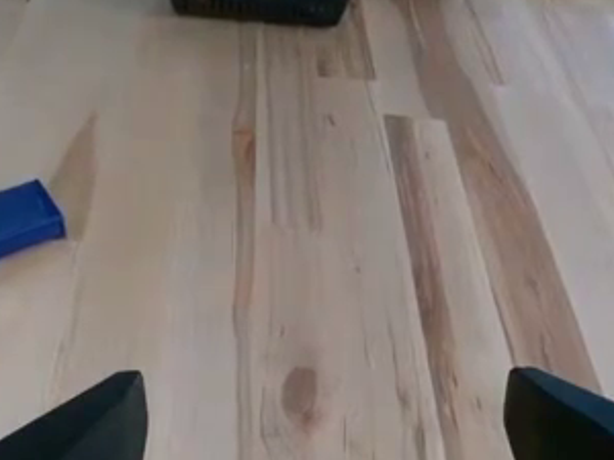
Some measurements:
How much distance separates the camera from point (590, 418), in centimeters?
8.4 centimeters
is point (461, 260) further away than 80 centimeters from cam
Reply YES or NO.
NO
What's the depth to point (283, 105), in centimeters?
46.4 centimeters
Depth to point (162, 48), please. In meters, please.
0.492 meters
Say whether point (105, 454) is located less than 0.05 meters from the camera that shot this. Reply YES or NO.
NO
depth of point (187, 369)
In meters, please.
0.312 meters
